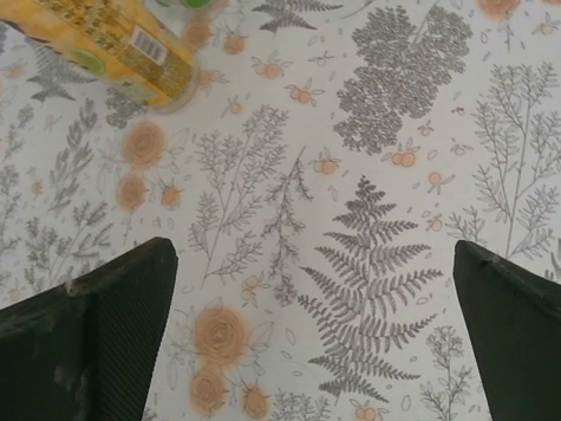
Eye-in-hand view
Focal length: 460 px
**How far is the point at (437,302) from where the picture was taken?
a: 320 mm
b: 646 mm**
a: 320 mm

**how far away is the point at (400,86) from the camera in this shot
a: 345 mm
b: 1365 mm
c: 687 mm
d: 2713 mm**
a: 345 mm

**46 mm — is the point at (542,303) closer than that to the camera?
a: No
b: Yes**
a: No

